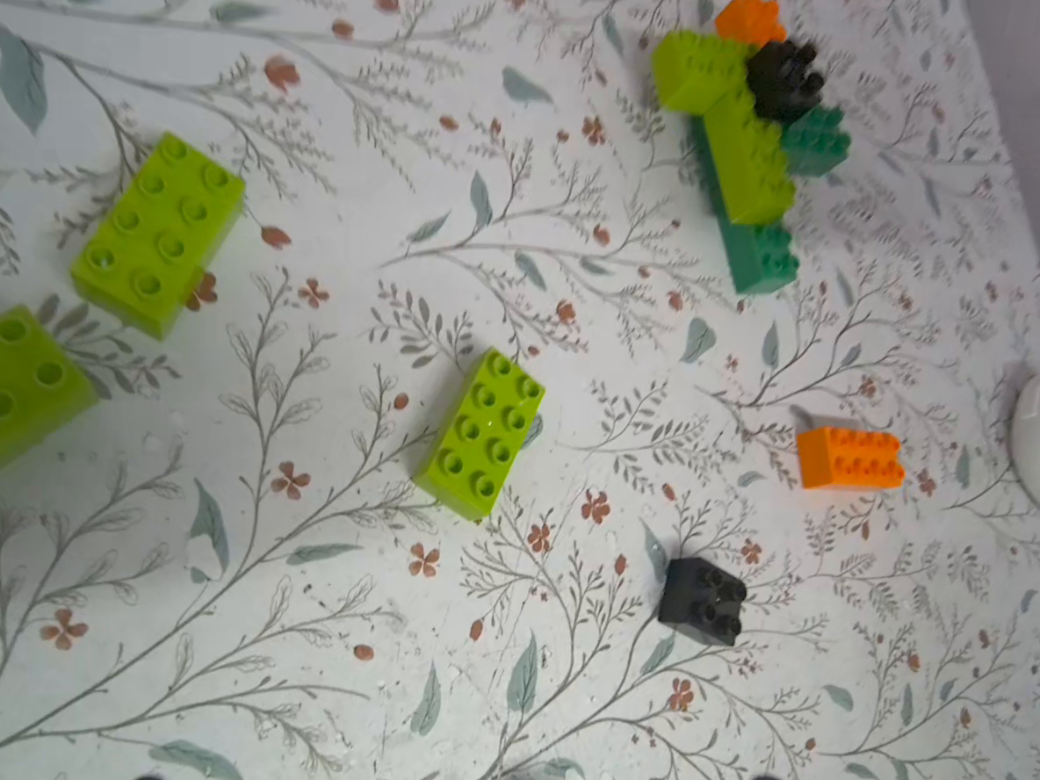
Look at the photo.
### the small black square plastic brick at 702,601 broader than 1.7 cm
yes

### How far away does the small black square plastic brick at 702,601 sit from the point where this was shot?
Close to 283 mm.

